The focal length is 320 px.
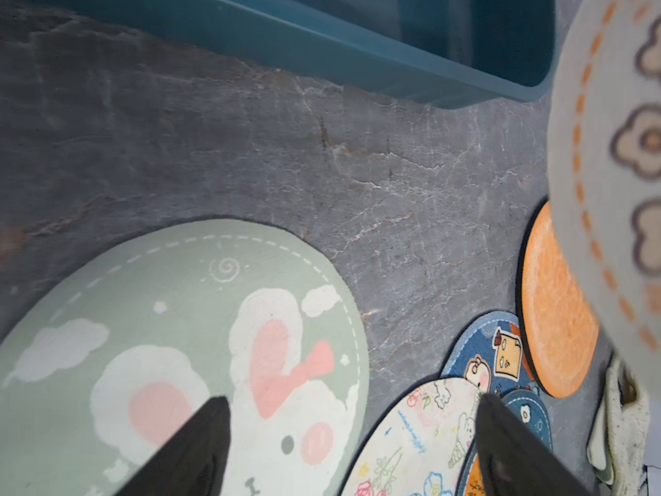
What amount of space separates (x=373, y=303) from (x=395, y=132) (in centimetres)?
11.2

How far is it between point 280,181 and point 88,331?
0.106m

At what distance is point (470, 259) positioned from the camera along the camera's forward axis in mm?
270

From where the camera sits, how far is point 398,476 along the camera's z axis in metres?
0.230

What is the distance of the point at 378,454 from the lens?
8.64 inches

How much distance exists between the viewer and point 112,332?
0.465 ft

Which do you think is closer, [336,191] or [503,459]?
[503,459]

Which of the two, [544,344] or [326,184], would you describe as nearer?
[326,184]

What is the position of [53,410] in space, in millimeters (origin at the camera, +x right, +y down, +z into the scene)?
(-108, 59, 133)

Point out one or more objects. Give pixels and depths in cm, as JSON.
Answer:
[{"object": "bunny coaster", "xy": [159, 371], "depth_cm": 15.1}]

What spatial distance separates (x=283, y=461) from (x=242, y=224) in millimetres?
124

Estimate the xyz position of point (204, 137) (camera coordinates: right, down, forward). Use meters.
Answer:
(-0.062, -0.051, 0.158)

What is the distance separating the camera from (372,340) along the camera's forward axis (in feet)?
0.711

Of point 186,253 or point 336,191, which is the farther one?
point 336,191

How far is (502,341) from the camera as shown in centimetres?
29.5

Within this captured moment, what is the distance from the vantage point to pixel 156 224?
149mm

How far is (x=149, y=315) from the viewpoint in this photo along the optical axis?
0.149 m

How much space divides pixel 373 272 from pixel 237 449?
0.120 metres
